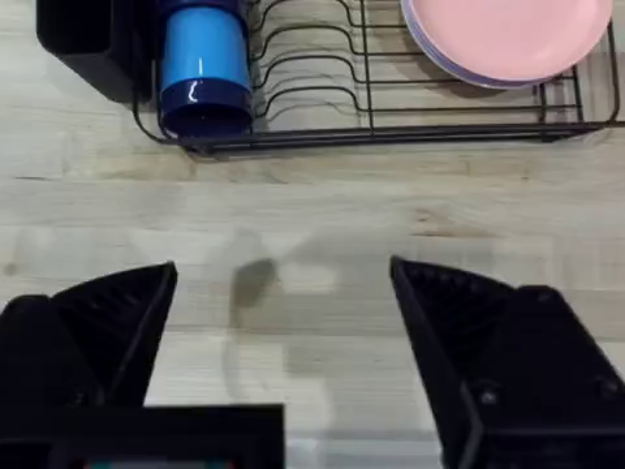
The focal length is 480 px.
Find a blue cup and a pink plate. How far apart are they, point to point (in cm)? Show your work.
Blue cup: at (206, 78), depth ≈ 35.0 cm
Pink plate: at (514, 39), depth ≈ 40.2 cm
Gap across the image ≈ 25.8 cm
Depth gap = 40.2 − 35.0 = 5.2 cm
Distance = √(gap across the image² + depth gap²) = √(25.8² + 5.2²) = 26.3 cm
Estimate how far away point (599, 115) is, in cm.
43.8
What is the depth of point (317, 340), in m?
0.418
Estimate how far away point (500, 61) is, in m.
0.396
